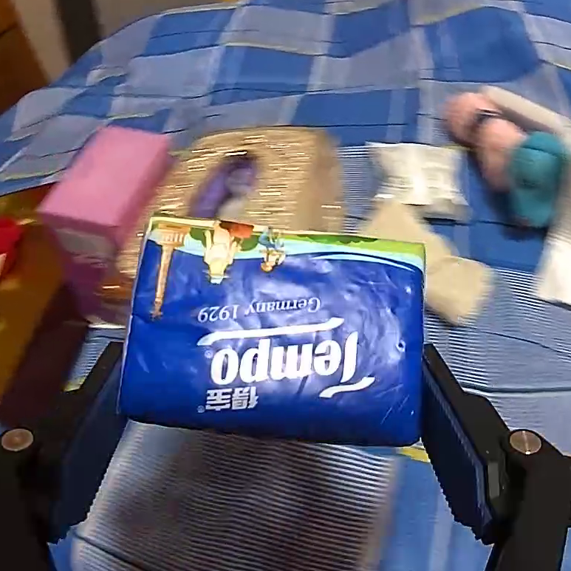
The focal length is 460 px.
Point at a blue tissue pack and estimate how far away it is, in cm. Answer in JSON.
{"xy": [258, 330], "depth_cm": 9.6}
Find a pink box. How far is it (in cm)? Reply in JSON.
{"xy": [98, 200], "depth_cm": 28.0}
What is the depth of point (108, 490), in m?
0.23
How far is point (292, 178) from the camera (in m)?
0.28
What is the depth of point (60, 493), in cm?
6.4
